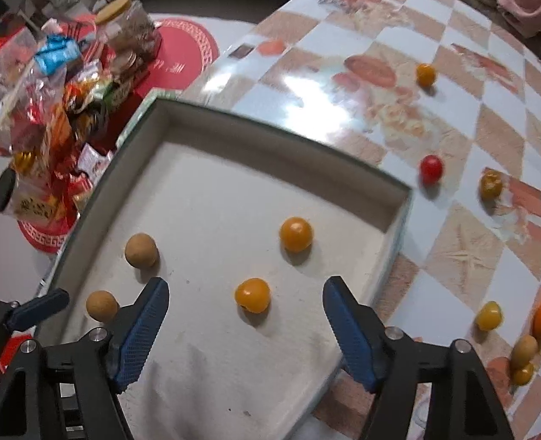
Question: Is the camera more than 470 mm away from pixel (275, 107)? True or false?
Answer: false

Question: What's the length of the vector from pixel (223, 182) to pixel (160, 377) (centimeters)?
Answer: approximately 15.6 cm

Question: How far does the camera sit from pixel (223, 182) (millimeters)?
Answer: approximately 193 mm

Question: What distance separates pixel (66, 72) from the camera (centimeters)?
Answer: approximately 44.4 cm

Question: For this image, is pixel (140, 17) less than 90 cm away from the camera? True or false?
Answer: true

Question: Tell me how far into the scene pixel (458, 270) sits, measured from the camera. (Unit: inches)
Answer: approximately 6.0 in

